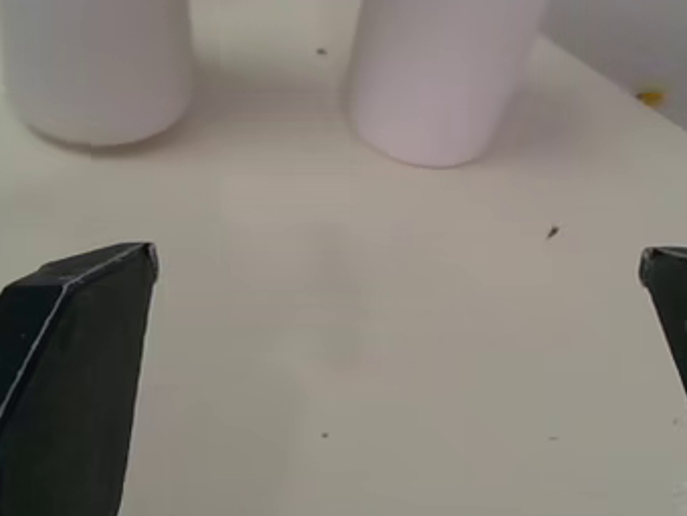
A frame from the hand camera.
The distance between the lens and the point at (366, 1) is 33.0 cm.
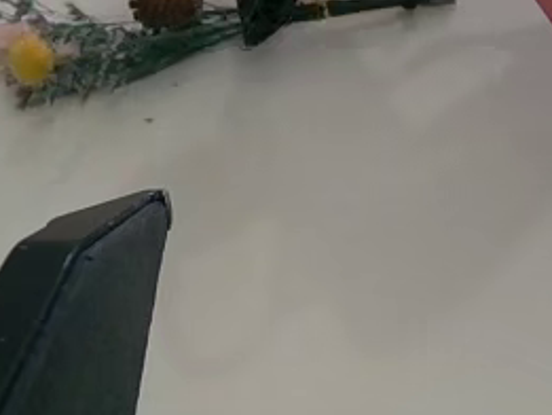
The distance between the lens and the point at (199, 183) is 39.9 cm.
